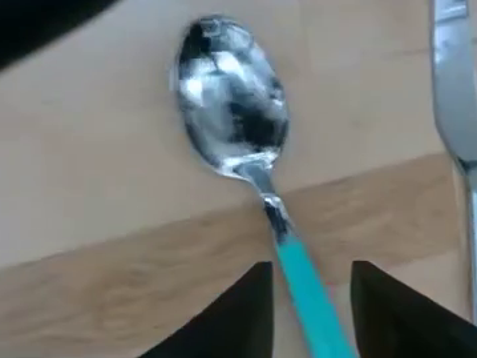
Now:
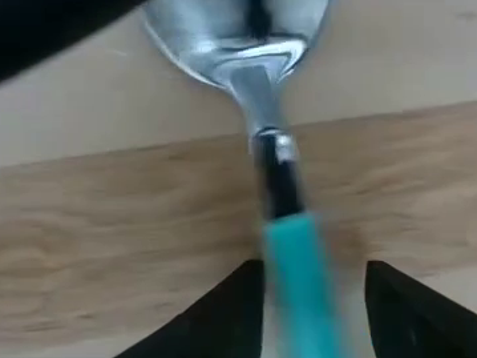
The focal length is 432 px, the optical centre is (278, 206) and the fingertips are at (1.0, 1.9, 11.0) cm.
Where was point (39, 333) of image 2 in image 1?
[125, 341]
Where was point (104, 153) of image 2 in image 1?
[164, 224]
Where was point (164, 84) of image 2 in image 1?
[200, 180]
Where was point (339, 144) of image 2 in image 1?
[304, 202]
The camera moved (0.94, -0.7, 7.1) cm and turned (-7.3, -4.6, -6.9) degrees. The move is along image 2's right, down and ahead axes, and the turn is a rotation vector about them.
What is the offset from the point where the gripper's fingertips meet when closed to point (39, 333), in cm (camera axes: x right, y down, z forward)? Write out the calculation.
Match in image 1: (125, 341)
Lens distortion: small
Corrected for the turn = (125, 341) rotated by (7.3, 4.6, 6.9) degrees = (156, 264)
Disparity in x = 156 - 39 = 117 px
Pixels from centre = 156 - 278 = -122 px
Depth = (focal length * move right - pixels from centre * move ahead) / disparity = (432 * 0.94 - (-122) * 7.1) / 117 = (406.08 - (-866.2)) / 117 = 1272.28 / 117 = 10.9 cm
Right of the camera = (x - centre x) * depth / focal length = (39 - 278) * 10.9 / 432 = -6.0 cm
Down from the camera = (y - centre y) * depth / focal length = (333 - 206) * 10.9 / 432 = 3.2 cm
Offset = (right, down, depth) - fingertips = (-6.0, 3.2, 10.9) - (1.0, 1.9, 11.0) = (-7.0, 1.3, -0.1) cm
Would closing now pinch that exact spot? no
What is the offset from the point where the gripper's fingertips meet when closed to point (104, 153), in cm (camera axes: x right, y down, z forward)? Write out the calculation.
Match in image 1: (164, 224)
Lens distortion: small
Corrected for the turn = (164, 224) rotated by (7.3, 4.6, 6.9) degrees = (202, 158)
Disparity in x = 202 - 104 = 98 px
Pixels from centre = 202 - 278 = -76 px
Depth = (focal length * move right - pixels from centre * move ahead) / disparity = (432 * 0.94 - (-76) * 7.1) / 98 = (406.08 - (-539.6)) / 98 = 945.68 / 98 = 9.6 cm
Right of the camera = (x - centre x) * depth / focal length = (104 - 278) * 9.6 / 432 = -3.9 cm
Down from the camera = (y - centre y) * depth / focal length = (153 - 206) * 9.6 / 432 = -1.2 cm
Offset = (right, down, depth) - fingertips = (-3.9, -1.2, 9.6) - (1.0, 1.9, 11.0) = (-4.9, -3.1, -1.4) cm
Would closing now pinch that exact spot? no
